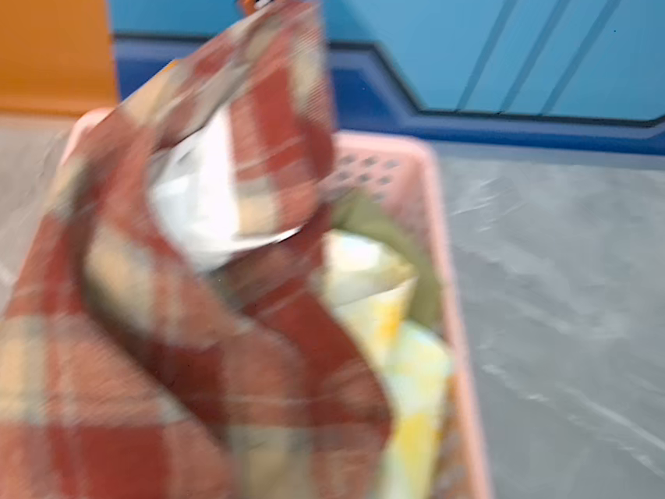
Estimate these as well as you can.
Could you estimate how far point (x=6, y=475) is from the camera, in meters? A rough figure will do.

Approx. 0.20 m.

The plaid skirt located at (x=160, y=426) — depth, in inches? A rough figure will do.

Approx. 8 in.

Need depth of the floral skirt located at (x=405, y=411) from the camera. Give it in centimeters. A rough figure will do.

Approx. 28 cm.

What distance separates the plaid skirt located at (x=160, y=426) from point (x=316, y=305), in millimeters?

Approx. 102 mm.

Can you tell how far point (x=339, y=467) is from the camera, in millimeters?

Approx. 248 mm.

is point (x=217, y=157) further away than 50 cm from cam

No.

